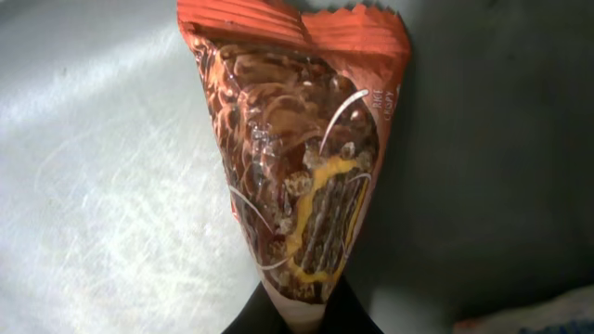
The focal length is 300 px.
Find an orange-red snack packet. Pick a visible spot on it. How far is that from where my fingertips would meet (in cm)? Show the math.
Where the fingertips would meet: pixel (295, 274), depth ≈ 9.5 cm
Orange-red snack packet: pixel (302, 70), depth ≈ 7.0 cm
Forward = object depth - fingertip depth = 7.0 - 9.5 = -2.5 cm
Right of the fingertips ≈ 0.2 cm
Down from the fingertips ≈ -5.6 cm
Straight-line distance = sqrt(forward^2 + right^2 + down^2) = sqrt((-2.5)^2 + 0.2^2 + (-5.6)^2) = 6.1 cm
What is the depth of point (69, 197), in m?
0.090
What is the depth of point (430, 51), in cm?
7.6
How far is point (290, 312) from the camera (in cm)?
6.7
